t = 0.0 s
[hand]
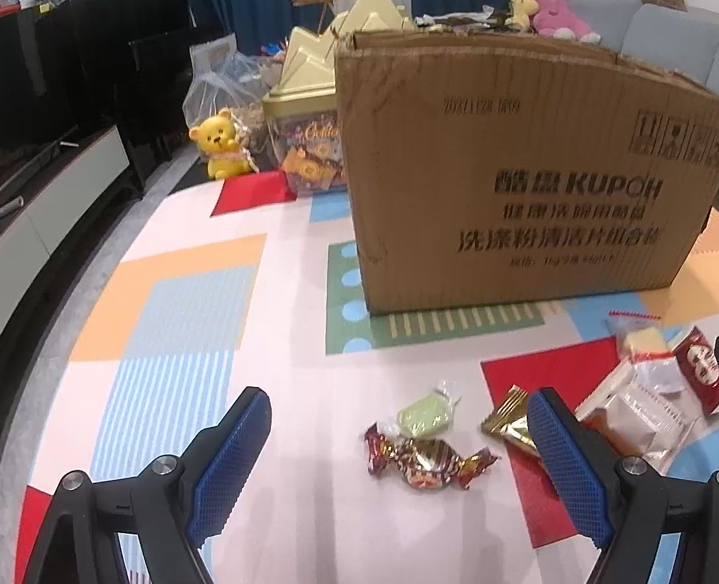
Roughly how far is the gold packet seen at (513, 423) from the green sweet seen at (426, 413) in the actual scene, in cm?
4.1
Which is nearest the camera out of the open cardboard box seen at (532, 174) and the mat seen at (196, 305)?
open cardboard box
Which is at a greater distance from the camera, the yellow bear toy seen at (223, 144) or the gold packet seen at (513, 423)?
yellow bear toy
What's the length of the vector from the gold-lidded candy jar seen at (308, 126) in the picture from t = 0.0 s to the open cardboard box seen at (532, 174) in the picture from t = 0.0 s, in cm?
21.6
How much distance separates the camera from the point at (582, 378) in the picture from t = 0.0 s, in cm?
17.0
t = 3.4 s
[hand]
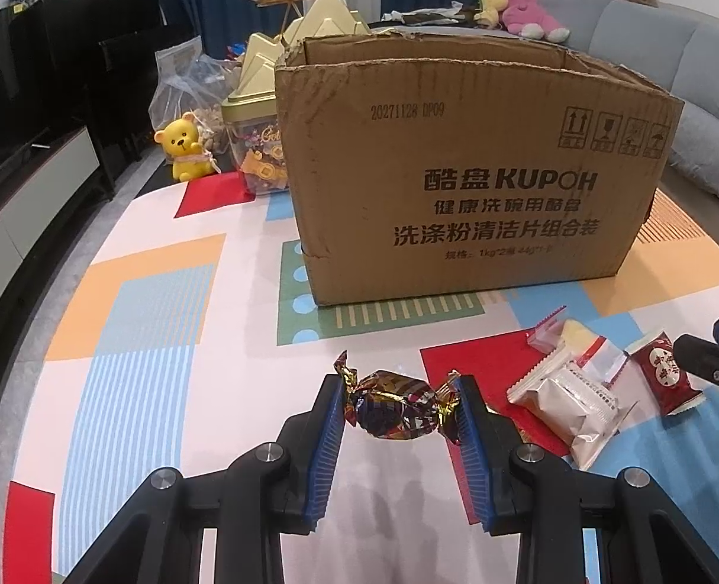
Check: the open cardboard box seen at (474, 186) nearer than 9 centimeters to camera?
No.
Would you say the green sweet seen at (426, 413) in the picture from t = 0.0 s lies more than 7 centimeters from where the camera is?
Yes.
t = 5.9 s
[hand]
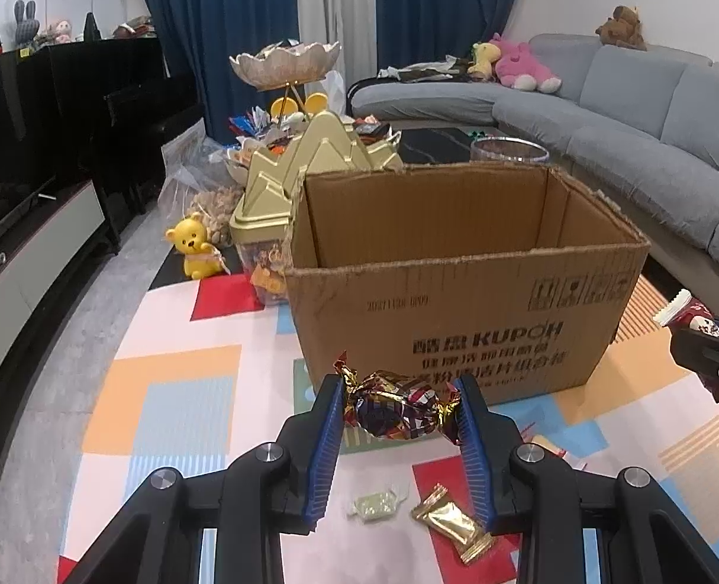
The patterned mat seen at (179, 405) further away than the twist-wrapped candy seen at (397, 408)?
Yes.
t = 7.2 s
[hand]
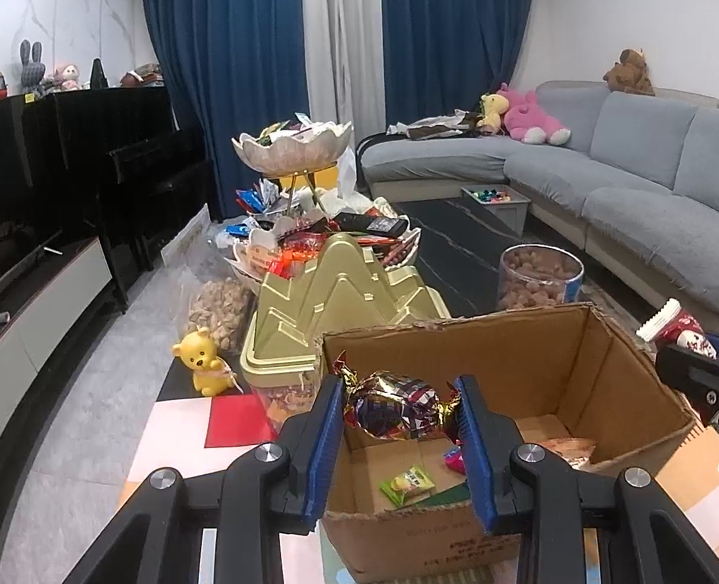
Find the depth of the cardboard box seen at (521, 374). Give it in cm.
29.6
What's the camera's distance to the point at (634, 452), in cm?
13.9
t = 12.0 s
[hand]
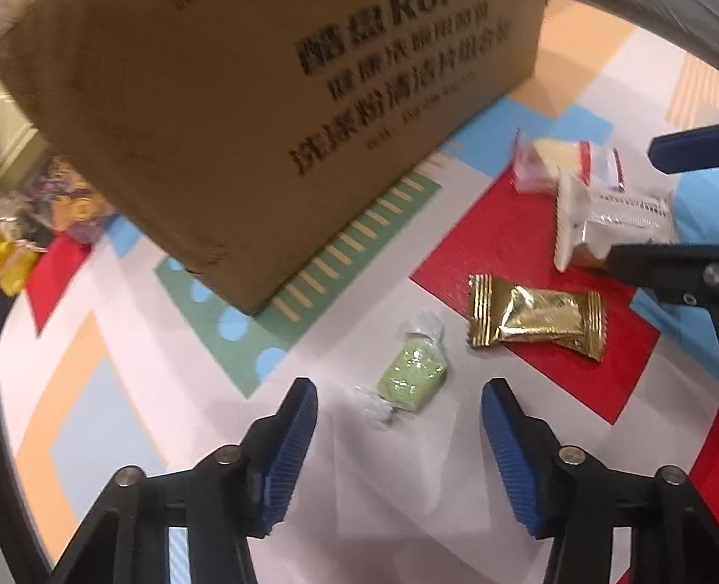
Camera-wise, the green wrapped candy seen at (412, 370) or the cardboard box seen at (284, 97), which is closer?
cardboard box
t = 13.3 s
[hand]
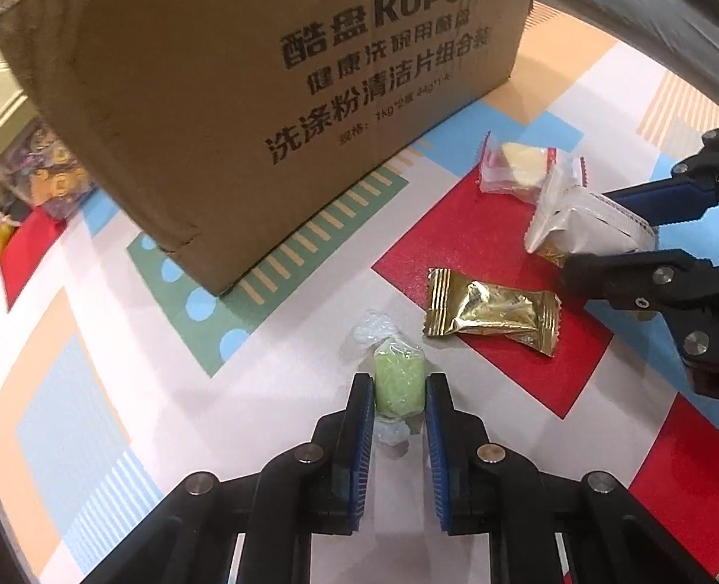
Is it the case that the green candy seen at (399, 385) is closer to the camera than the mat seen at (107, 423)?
Yes.
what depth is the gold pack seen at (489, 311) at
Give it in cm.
13.5
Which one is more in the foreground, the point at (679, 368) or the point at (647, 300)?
point at (647, 300)
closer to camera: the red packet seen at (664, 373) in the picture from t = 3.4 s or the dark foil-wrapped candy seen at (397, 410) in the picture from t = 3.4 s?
dark foil-wrapped candy
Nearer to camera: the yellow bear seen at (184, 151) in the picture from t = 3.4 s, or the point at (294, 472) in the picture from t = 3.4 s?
point at (294, 472) in the picture from t = 3.4 s
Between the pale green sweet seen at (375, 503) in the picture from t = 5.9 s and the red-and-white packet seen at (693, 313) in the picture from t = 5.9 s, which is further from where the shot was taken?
pale green sweet
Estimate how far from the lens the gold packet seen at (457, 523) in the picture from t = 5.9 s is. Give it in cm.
19.3
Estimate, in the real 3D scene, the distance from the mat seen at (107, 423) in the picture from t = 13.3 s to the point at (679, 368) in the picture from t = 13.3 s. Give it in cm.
28.7
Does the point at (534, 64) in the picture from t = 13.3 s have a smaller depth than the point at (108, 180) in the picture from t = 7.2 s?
Yes.
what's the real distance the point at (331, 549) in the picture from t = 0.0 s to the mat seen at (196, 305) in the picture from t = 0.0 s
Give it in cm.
19.6
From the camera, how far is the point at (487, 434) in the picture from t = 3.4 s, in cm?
8.1
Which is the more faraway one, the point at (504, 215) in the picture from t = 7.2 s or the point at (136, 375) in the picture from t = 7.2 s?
point at (504, 215) in the picture from t = 7.2 s
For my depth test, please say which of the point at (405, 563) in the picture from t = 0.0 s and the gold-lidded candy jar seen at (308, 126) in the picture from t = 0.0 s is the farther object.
gold-lidded candy jar seen at (308, 126) in the picture from t = 0.0 s
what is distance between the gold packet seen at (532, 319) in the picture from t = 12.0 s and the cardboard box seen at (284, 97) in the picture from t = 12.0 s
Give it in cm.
11.4
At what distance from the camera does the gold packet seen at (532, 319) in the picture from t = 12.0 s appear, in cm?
12.3
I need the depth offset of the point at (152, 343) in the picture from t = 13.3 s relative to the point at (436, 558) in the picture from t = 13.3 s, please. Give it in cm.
5.1
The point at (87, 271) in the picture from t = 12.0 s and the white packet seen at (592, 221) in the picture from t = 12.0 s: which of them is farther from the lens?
point at (87, 271) in the picture from t = 12.0 s
